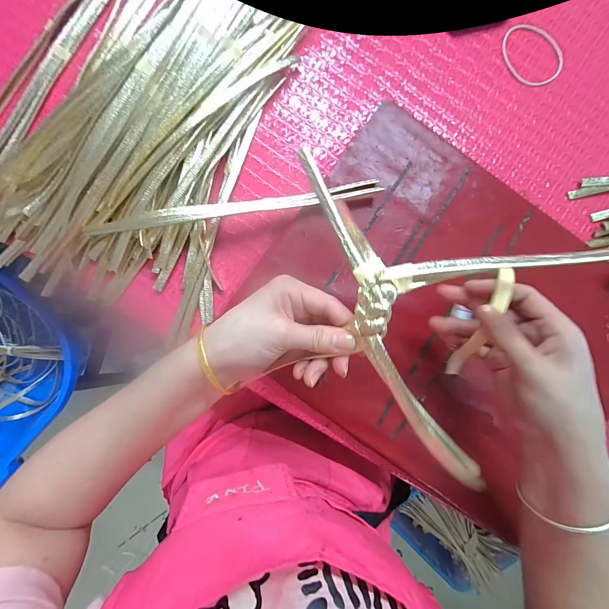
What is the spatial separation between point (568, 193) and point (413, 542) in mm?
1061

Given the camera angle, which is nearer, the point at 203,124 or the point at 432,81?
the point at 203,124

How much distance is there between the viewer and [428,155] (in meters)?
0.288

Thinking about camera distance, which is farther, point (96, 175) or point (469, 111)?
point (469, 111)

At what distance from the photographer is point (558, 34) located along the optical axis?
0.313 metres

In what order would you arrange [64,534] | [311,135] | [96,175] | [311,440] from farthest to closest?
[311,440], [311,135], [96,175], [64,534]

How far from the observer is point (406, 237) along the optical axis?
289 millimetres

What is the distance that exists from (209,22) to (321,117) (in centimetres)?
13.2

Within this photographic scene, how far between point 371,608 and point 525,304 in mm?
225

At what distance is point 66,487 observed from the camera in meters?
0.193

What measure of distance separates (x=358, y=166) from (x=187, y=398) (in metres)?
0.265

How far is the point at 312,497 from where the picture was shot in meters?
0.249

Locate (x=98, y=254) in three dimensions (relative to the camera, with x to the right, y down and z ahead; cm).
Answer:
(-21.5, -5.2, 28.8)

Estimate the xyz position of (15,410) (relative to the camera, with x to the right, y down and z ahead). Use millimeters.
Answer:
(-593, 217, 568)

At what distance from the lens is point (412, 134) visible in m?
0.287

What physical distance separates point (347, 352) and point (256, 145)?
0.822 ft

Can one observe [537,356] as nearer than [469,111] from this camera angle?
Yes

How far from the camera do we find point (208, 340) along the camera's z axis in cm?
18.0

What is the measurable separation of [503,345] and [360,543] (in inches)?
6.84

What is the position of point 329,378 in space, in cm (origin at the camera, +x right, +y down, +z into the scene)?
(2.8, 8.1, 30.1)

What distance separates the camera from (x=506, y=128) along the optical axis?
0.313m

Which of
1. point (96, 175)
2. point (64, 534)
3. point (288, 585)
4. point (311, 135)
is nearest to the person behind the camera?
point (288, 585)

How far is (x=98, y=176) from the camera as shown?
26.2 cm
